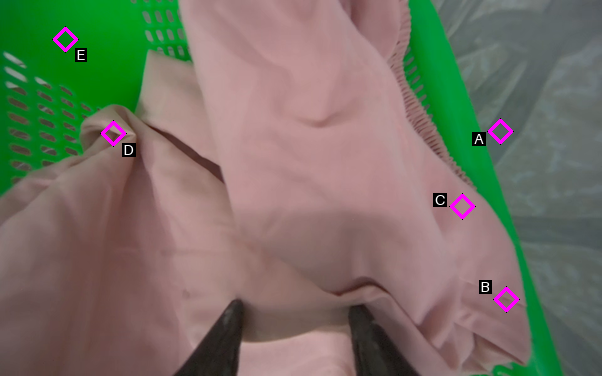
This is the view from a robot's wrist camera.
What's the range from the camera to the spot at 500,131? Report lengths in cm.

17.9

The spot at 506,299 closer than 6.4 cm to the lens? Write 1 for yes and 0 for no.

0

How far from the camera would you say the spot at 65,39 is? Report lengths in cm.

11.9

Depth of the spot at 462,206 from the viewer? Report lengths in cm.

11.6

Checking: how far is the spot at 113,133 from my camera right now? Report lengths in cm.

13.3

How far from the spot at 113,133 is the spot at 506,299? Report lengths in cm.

24.8

